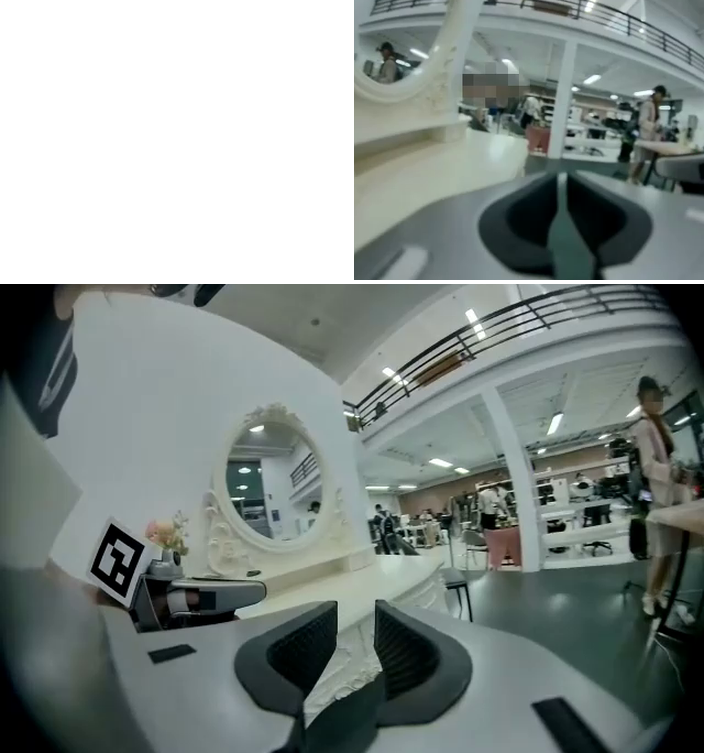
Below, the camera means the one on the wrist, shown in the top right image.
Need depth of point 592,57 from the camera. Looks like 257.6 centimeters.
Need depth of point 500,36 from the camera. Looks like 254.9 centimeters.
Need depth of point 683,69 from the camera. Looks like 190.4 centimeters.
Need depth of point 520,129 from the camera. Looks like 319.9 centimeters.
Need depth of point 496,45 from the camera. Looks like 313.7 centimeters.
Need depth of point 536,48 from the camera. Looks like 282.4 centimeters.
